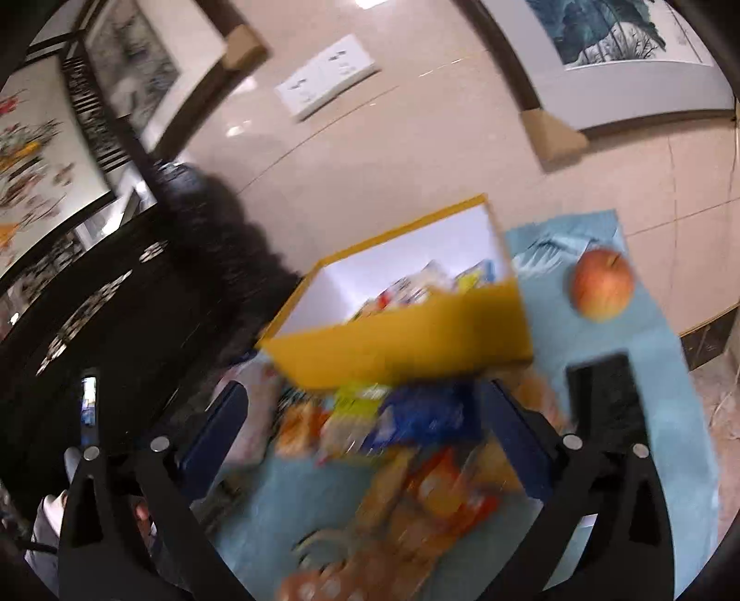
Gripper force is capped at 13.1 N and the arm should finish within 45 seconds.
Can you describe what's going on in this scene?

A tilted, slightly blurry view shows a table with a light blue cover, holding a yellow box with a white inside, a scatter of colourful packets and a reddish apple. Framed artwork and a white power socket can be seen by the beige wall, with dark furniture on the left. Two dark gripper fingers reach in from the bottom.

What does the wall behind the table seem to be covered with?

It seems to be covered with glossy beige tiles or stone panels.

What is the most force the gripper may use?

The gripper may use at most 13.1 N.

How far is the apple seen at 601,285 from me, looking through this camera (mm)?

roughly 210 millimetres

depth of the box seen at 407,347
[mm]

roughly 282 millimetres

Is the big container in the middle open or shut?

Open at the top

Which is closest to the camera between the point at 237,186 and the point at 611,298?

the point at 611,298

